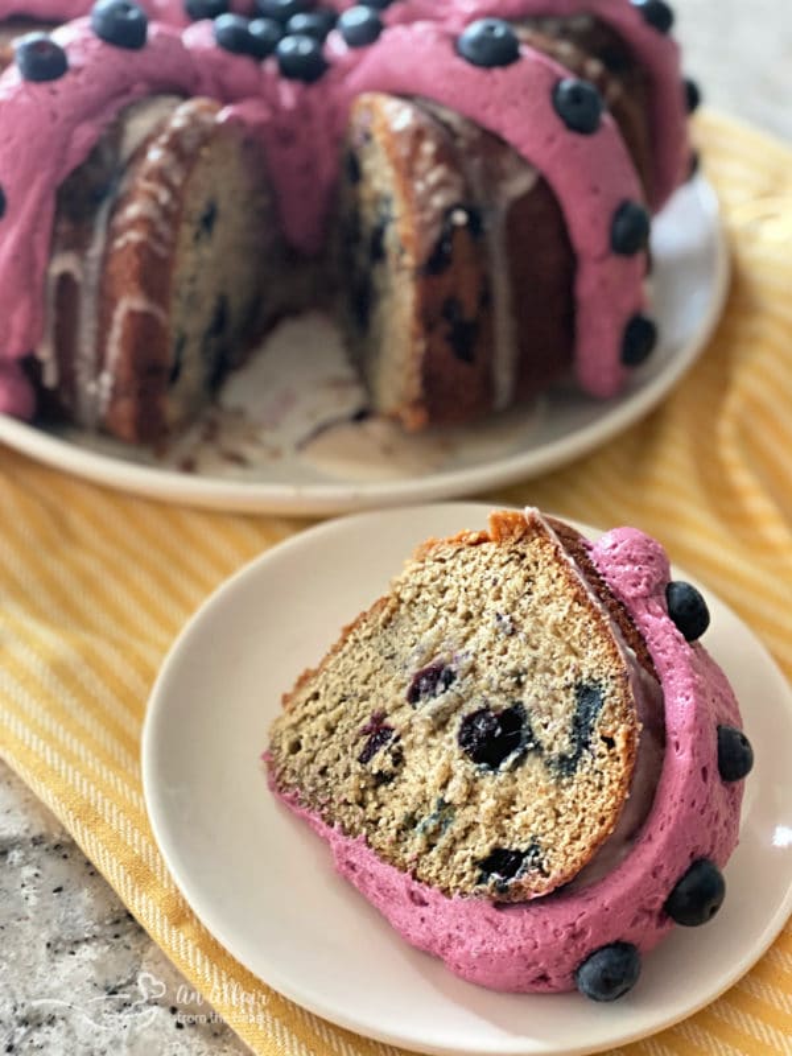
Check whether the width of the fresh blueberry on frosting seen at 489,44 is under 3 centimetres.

yes

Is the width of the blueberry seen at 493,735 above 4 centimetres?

no

